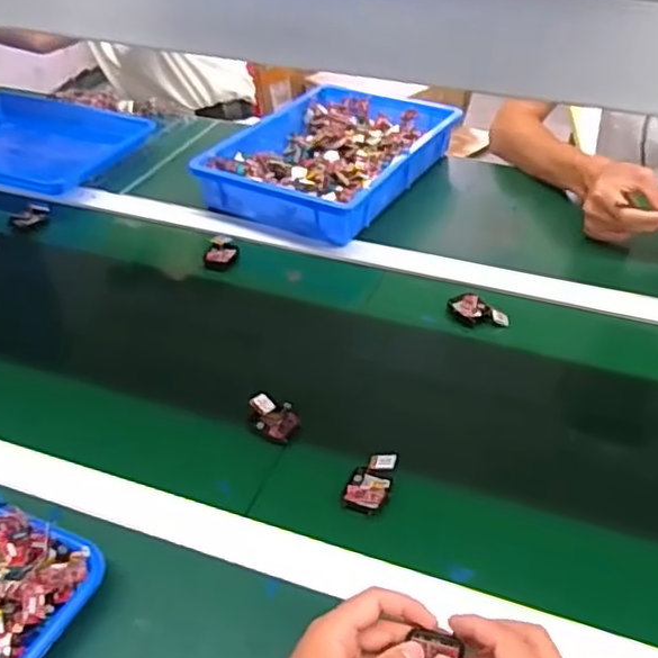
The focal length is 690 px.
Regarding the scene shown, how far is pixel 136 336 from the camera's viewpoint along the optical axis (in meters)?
1.641

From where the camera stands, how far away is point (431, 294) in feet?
2.654

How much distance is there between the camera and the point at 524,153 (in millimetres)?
990

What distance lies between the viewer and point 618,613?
1.789 ft

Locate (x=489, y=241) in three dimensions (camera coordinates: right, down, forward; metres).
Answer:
(0.210, -0.109, 0.910)

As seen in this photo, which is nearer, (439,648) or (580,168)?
(439,648)

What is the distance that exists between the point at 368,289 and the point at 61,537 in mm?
459

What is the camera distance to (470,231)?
0.920 m

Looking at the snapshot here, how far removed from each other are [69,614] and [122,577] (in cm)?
6.1

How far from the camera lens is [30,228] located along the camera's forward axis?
919mm

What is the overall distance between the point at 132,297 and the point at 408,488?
3.831 ft

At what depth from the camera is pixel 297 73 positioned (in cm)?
252.0

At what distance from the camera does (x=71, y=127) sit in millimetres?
1247

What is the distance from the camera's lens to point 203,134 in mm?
1147

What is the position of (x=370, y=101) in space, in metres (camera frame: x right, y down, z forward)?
(0.065, -0.340, 1.098)

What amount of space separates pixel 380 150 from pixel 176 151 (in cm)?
32.4

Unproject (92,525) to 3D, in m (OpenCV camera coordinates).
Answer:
(-0.196, 0.165, 0.562)

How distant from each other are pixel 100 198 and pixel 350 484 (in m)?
0.604

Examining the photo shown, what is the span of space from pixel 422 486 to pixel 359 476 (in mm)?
81
